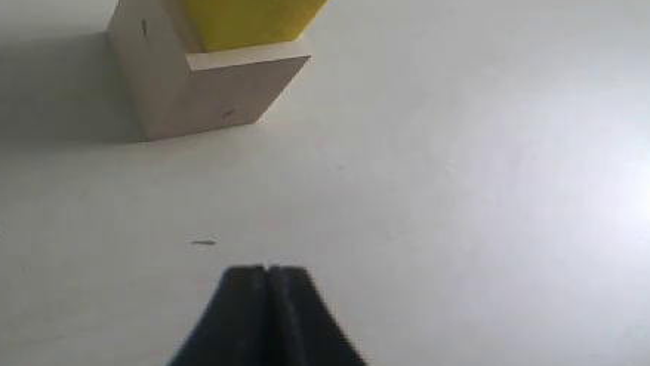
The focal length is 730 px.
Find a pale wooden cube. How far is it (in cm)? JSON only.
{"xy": [187, 89], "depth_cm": 38.8}
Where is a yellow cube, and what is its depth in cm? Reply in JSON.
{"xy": [243, 3], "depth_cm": 35.2}
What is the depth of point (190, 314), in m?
0.389
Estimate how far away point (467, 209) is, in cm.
51.1
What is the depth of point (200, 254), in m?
0.409
